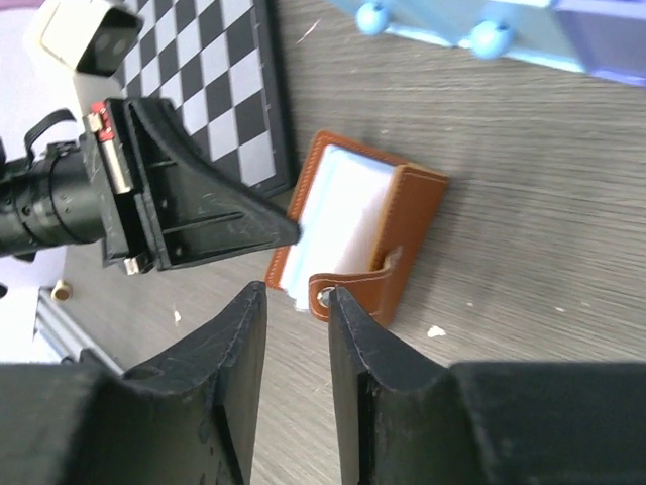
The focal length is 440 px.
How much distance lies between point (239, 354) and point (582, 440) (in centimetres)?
6.6

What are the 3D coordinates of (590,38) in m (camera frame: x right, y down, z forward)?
(0.105, -0.080, 0.175)

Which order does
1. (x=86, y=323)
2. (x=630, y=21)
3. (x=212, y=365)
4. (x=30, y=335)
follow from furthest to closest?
(x=30, y=335), (x=86, y=323), (x=630, y=21), (x=212, y=365)

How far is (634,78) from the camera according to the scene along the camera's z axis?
203 millimetres

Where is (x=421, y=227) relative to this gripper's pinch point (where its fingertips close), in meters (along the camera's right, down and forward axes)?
(0.066, -0.026, 0.108)

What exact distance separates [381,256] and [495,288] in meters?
0.064

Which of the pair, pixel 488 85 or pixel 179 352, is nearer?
pixel 179 352

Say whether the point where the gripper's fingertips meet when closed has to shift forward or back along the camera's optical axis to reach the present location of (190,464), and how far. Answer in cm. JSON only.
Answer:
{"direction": "back", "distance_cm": 9.1}

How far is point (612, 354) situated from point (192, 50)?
1.298ft

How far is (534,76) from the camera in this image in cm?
23.1

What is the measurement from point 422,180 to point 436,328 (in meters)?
0.089

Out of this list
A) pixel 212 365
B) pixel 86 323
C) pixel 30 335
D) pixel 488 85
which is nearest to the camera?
pixel 212 365

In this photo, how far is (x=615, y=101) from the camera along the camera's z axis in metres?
0.208

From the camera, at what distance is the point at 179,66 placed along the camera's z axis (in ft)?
1.354

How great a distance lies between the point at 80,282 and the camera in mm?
603

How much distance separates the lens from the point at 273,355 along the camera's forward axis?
0.347 meters

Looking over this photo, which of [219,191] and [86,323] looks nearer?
[219,191]

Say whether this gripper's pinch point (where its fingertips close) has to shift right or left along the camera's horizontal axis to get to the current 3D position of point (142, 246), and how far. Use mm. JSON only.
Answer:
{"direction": "left", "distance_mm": 96}

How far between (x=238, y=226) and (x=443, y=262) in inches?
4.85

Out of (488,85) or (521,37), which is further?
(488,85)

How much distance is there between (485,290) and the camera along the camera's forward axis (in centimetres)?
24.3

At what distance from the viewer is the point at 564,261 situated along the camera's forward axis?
219 millimetres

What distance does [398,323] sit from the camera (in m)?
0.277

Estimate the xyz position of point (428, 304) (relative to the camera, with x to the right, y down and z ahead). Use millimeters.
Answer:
(63, 37, 264)

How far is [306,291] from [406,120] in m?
0.125

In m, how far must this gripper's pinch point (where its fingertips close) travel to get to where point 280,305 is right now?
0.200

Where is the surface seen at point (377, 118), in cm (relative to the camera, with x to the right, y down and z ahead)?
(3.6, -8.2, 29.3)
